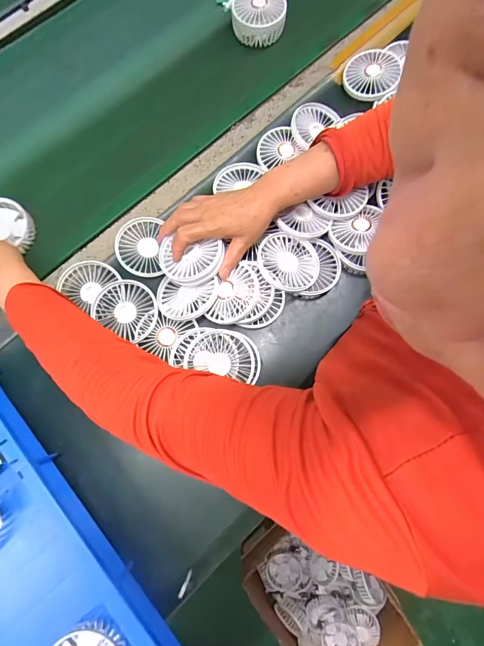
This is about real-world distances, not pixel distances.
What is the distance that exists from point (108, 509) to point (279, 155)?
1.787ft

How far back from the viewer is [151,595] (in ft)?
1.271

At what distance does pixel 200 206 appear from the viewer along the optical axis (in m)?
0.437

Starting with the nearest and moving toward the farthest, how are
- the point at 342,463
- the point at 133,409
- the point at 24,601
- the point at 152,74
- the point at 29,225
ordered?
the point at 342,463 < the point at 133,409 < the point at 24,601 < the point at 29,225 < the point at 152,74

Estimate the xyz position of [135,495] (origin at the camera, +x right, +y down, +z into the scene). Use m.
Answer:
(-0.141, 0.228, 0.438)

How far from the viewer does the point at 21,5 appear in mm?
555

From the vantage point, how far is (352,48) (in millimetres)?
554

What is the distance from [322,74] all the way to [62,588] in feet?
2.678

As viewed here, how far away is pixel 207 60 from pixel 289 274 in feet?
1.369

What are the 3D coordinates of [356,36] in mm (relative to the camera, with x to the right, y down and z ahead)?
(189, -475, 553)

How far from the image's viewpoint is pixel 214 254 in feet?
1.452

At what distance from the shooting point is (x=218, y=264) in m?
0.435

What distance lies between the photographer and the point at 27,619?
38.7cm

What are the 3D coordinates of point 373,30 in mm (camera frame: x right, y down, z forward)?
(219, -486, 554)

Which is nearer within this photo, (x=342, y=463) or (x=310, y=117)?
(x=342, y=463)

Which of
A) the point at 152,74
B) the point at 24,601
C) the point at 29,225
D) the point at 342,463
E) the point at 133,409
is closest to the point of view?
the point at 342,463

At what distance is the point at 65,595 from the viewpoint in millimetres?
392

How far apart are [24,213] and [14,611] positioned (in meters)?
0.506

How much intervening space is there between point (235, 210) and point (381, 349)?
25.3 cm

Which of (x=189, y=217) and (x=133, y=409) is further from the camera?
(x=189, y=217)

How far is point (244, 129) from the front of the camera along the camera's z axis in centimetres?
52.4

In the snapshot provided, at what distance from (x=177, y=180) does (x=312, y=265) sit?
24.1cm

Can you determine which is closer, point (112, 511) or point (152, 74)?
point (112, 511)
